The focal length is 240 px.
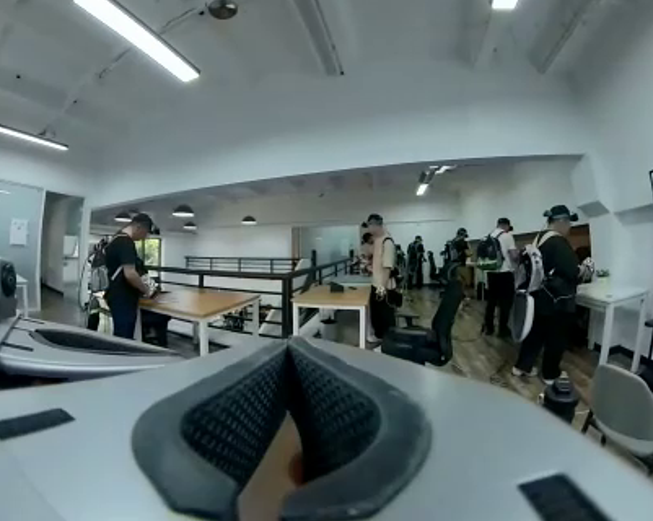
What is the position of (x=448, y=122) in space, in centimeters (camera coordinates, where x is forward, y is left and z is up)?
(222.1, -132.9, 138.3)

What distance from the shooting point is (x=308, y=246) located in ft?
17.274

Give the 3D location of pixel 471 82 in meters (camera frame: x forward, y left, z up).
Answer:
(2.109, -1.683, 1.872)

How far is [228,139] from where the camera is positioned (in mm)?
2773

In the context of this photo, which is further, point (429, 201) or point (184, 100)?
point (429, 201)

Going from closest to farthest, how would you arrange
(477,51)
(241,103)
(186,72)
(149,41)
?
(149,41) < (186,72) < (477,51) < (241,103)

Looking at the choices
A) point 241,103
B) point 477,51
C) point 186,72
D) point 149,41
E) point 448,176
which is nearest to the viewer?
point 149,41

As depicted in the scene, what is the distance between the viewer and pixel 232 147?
276.8 centimetres

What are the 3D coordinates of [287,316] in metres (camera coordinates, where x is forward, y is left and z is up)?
(2.746, 0.429, -0.638)

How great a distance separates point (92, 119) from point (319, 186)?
4466 millimetres

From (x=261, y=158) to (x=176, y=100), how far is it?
175.0cm

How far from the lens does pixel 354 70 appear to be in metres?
2.379

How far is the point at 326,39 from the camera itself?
1.848 meters

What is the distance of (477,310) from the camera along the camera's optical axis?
4435 millimetres

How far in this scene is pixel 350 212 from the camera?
17.926 ft

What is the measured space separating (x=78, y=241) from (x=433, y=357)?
592.6 cm

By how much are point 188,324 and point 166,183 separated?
84.72 inches

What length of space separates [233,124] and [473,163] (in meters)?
2.943

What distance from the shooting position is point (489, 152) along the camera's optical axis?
84.55 inches

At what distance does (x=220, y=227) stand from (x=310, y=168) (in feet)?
11.862

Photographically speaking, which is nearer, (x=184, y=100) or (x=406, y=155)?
(x=406, y=155)

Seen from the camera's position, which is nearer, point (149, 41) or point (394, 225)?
point (149, 41)

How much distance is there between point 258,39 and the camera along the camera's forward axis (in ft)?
6.188
